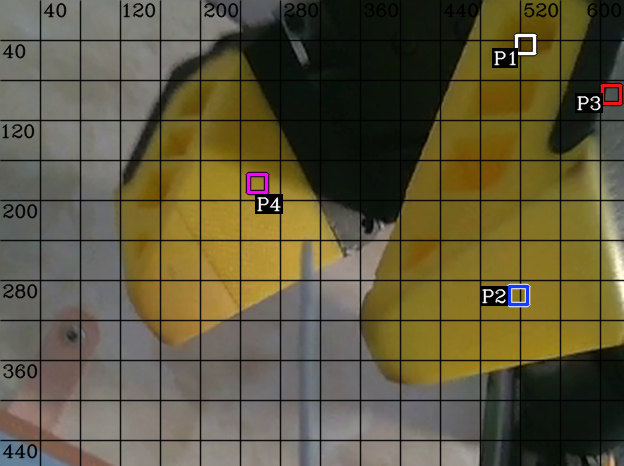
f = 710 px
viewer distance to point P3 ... 97 millimetres
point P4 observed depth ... 160 millimetres
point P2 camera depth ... 99 millimetres
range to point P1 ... 115 millimetres
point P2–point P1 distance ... 42 millimetres
